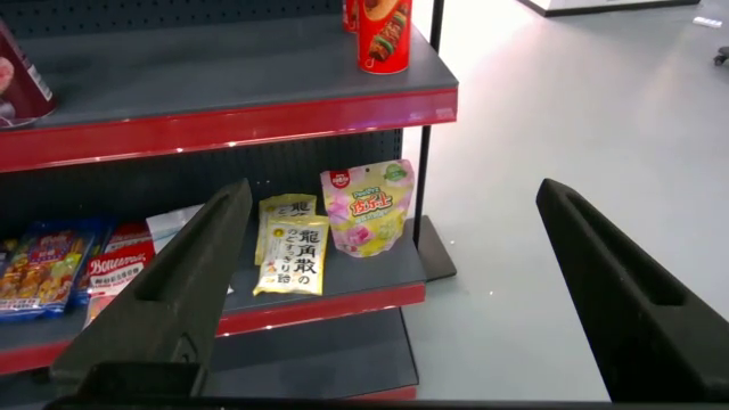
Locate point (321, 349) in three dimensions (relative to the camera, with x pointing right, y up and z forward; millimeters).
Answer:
(-122, -413, 1091)

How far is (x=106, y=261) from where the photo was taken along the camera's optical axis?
0.753 m

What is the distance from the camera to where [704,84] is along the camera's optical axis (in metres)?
2.455

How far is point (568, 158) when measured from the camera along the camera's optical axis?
1957 mm

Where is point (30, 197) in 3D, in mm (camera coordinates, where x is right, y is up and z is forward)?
(-727, 20, 817)

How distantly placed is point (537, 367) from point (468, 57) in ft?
7.106

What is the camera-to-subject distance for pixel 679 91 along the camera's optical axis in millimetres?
2399

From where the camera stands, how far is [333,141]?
86.1 centimetres

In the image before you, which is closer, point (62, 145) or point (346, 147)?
point (62, 145)

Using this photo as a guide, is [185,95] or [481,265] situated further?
[481,265]

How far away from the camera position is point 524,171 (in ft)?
6.210

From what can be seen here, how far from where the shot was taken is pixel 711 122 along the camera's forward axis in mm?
2185

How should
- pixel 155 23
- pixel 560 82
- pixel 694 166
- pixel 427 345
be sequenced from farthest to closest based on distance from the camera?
pixel 560 82 → pixel 694 166 → pixel 427 345 → pixel 155 23

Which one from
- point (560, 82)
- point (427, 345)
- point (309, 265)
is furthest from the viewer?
point (560, 82)

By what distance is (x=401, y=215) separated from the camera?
78.2 cm

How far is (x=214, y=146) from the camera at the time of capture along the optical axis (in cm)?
43.3

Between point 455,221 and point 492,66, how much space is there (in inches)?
58.08

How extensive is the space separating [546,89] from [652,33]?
137.4cm

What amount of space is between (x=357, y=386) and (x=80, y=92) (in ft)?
2.990

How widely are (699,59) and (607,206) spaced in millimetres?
1899

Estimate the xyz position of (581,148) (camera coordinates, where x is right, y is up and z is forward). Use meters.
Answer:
(1.165, 0.311, 2.016)

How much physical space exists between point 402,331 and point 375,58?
880 millimetres

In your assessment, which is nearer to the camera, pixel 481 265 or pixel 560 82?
pixel 481 265
